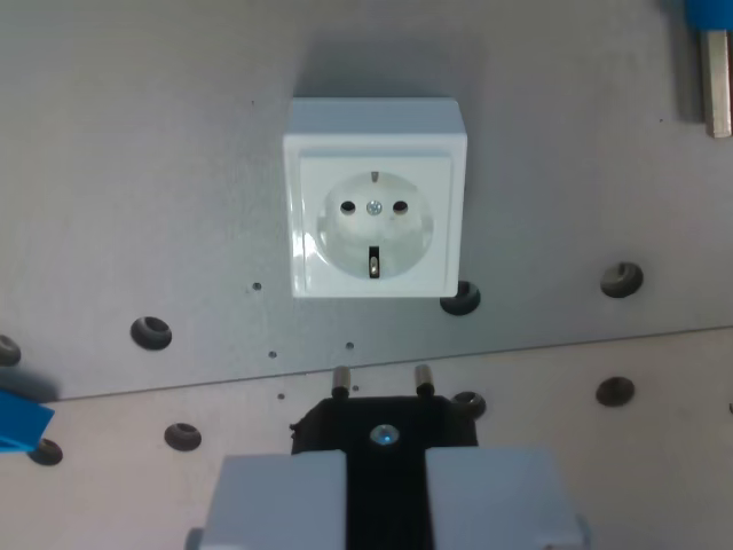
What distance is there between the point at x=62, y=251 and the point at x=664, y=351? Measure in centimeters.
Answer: 27.1 centimeters or so.
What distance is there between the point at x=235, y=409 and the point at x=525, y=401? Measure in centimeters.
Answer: 14.0 centimeters or so.
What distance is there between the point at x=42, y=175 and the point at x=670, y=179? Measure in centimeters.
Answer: 25.1 centimeters or so.
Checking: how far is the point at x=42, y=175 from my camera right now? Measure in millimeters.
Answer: 279 millimeters from the camera.
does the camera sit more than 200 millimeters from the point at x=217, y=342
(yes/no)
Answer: yes
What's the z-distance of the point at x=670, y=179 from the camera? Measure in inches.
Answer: The point at x=670, y=179 sits about 11.0 inches away.
